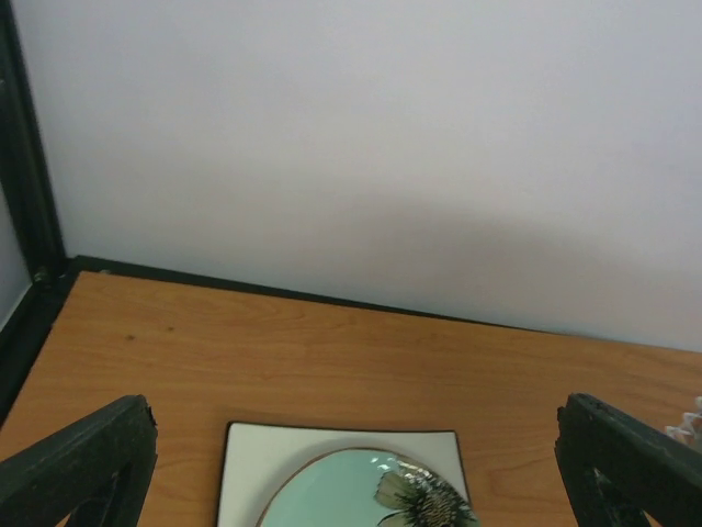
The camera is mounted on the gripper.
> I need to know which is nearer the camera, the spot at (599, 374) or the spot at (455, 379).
Closer: the spot at (455, 379)
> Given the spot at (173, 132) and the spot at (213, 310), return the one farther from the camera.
The spot at (213, 310) is farther.
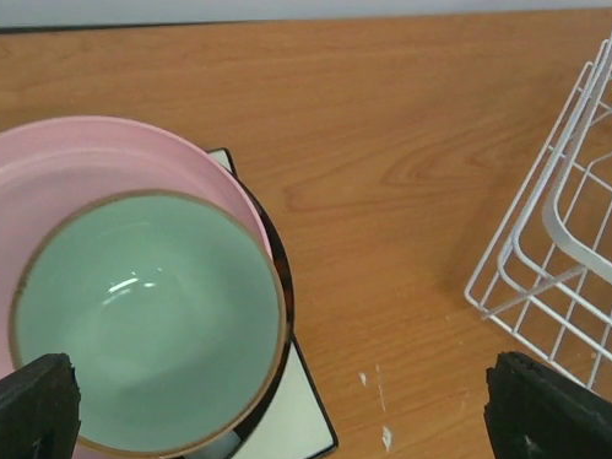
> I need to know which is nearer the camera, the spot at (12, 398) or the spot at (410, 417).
Closer: the spot at (12, 398)
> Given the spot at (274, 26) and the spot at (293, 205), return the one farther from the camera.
The spot at (274, 26) is farther.
